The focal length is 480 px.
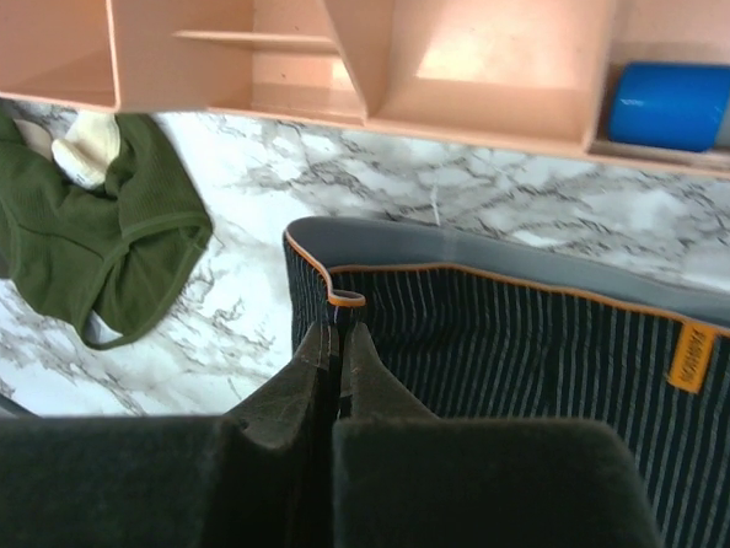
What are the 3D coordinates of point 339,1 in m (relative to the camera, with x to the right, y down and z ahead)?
(-0.008, -0.085, 0.149)

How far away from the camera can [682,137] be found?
151 mm

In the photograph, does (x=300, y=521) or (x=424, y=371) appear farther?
(x=424, y=371)

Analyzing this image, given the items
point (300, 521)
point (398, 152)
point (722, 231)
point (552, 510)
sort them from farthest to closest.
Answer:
1. point (398, 152)
2. point (722, 231)
3. point (300, 521)
4. point (552, 510)

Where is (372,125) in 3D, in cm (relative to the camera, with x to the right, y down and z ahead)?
(0.3, -5.6, 18.3)

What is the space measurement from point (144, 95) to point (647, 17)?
18.6cm

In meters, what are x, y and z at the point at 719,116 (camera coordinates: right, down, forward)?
(0.106, -0.047, 0.143)

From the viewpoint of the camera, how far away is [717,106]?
0.142m

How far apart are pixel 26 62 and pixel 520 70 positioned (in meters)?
0.215

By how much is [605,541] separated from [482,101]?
171 millimetres

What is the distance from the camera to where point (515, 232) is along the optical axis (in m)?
0.212

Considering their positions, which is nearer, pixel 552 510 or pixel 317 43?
pixel 552 510

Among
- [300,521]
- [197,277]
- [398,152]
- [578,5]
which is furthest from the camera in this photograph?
[197,277]

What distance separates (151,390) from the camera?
379 mm

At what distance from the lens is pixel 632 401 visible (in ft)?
0.664

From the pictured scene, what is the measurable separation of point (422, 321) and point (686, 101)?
138mm

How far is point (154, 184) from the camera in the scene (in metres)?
0.284

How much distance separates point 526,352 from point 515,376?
1.4 cm

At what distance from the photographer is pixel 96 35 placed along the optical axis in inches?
9.43

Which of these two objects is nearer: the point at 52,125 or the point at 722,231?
the point at 722,231

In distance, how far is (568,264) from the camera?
0.205 meters

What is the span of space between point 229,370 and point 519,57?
0.849 feet

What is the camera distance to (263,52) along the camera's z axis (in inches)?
8.97
